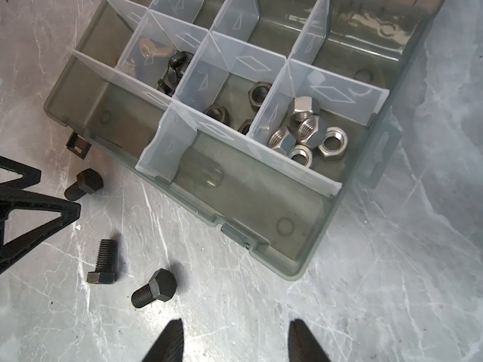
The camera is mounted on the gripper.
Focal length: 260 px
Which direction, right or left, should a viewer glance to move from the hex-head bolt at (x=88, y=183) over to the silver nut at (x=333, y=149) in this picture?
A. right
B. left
A

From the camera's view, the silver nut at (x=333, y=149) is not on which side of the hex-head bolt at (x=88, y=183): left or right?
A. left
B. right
A

